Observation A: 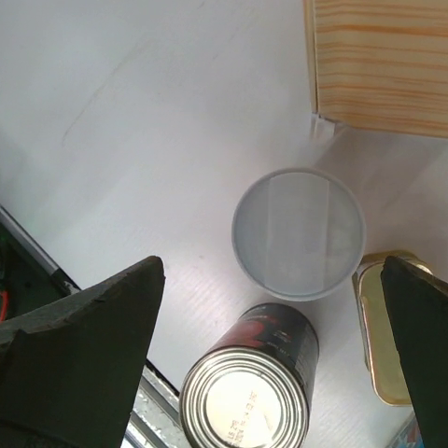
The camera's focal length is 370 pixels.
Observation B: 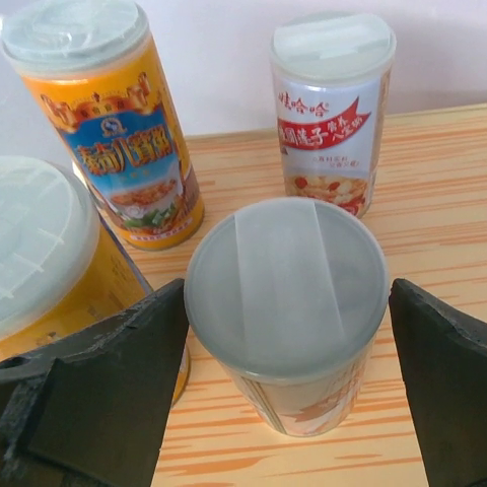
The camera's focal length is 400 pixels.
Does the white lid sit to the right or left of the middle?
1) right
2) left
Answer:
2) left
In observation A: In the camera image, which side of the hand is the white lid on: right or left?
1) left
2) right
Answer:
2) right
